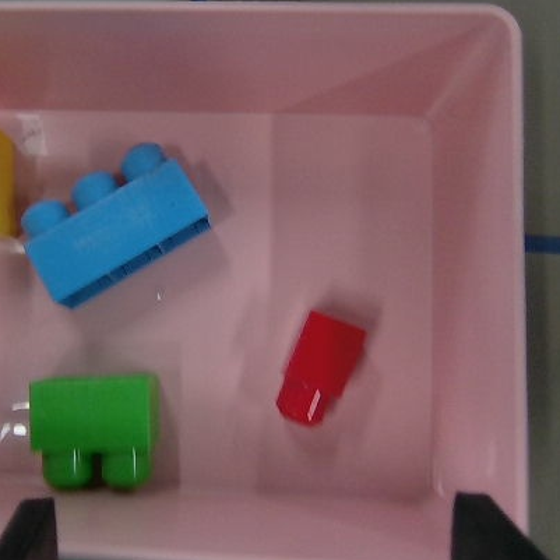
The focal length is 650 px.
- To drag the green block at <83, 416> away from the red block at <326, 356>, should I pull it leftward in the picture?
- Yes.
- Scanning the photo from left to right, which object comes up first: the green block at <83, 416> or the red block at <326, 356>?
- The green block.
